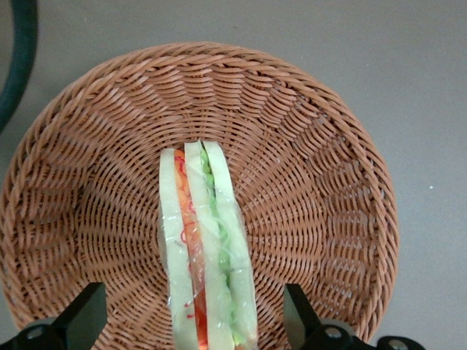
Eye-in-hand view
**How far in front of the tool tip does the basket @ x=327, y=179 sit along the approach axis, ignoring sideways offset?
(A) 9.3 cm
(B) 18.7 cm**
(A)

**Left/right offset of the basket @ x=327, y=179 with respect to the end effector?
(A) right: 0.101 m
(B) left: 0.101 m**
(A)

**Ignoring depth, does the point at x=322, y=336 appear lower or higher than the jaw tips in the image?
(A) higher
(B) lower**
(B)

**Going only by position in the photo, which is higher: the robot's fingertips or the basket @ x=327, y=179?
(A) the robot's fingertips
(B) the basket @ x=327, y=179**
(B)

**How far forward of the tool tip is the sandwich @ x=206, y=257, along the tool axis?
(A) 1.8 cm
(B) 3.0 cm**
(A)

